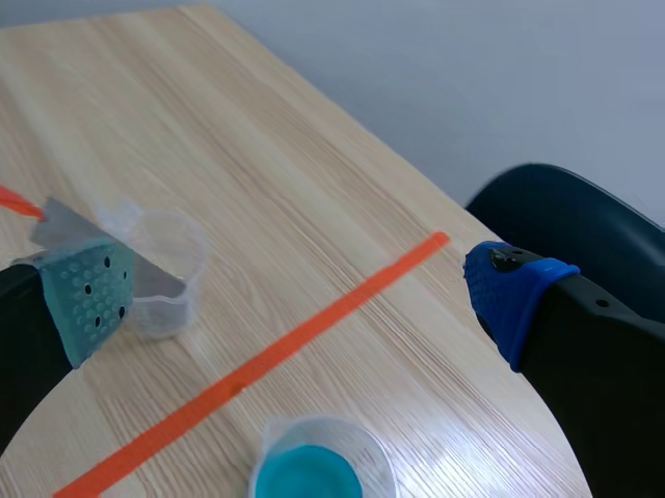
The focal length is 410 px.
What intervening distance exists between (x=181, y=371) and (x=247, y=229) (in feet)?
0.571

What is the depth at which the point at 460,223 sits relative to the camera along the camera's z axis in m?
0.544

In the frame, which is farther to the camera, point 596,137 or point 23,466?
point 596,137

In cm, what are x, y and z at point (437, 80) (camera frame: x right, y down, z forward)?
(23.5, -39.3, 95.3)

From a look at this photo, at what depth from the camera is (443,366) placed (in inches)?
16.08

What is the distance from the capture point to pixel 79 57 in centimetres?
60.0

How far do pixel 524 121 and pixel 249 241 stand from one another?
36.00 inches

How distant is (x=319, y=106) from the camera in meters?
0.645

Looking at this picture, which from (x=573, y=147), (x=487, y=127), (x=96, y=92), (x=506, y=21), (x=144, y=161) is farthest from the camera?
(x=573, y=147)

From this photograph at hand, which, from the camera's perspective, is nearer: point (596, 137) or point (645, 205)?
point (596, 137)

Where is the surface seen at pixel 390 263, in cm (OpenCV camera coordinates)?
(6.1, 1.9, 47.8)

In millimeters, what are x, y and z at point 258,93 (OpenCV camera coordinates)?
(-125, -239, 634)

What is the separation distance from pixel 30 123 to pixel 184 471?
46.2 cm

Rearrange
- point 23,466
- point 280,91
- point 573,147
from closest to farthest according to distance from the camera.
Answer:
point 23,466 < point 280,91 < point 573,147

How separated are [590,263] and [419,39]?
0.605 m

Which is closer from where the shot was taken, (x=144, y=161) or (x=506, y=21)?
(x=144, y=161)

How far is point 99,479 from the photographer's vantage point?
29.4 cm

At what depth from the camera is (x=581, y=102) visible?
3.415 feet

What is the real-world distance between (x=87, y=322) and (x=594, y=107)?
127.3 cm

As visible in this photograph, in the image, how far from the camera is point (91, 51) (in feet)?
2.017

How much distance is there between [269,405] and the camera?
1.155ft

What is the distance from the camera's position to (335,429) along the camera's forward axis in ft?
0.935

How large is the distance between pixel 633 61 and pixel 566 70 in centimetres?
16.4
